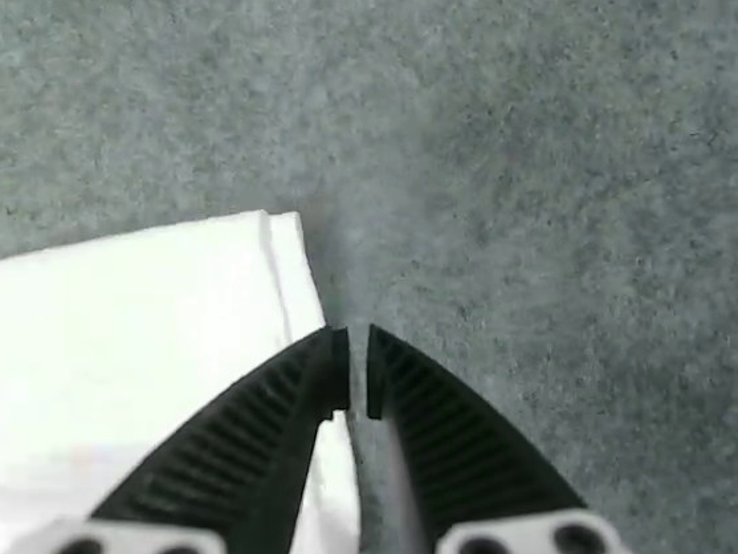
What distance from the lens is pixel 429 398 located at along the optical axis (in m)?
0.108

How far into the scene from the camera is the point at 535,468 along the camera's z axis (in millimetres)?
90

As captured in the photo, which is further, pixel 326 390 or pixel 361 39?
pixel 361 39

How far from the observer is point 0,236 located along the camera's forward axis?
20.1cm

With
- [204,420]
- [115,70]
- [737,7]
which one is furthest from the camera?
[115,70]

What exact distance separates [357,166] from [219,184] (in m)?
0.045

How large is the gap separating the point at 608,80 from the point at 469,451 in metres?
0.131

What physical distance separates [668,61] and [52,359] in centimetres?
21.1

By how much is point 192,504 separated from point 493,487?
0.138 feet

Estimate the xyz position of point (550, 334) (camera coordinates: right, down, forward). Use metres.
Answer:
(0.055, 0.017, 0.180)

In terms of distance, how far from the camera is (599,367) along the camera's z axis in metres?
0.179

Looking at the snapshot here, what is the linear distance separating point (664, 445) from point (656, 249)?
0.058 meters

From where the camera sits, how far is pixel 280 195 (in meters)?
0.190

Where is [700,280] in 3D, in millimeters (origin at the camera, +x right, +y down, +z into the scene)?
(97, 1, 175)

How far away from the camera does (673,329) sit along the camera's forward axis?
17.6 centimetres

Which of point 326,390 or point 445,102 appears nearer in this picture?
point 326,390

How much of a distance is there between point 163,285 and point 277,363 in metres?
0.091

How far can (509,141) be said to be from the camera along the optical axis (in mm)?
179

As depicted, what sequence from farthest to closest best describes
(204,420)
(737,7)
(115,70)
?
1. (115,70)
2. (737,7)
3. (204,420)

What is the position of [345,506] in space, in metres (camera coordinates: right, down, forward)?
(-0.007, 0.070, 0.185)

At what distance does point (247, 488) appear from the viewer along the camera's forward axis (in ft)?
0.283

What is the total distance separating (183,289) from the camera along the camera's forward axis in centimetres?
19.1

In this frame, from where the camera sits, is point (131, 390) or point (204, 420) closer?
point (204, 420)
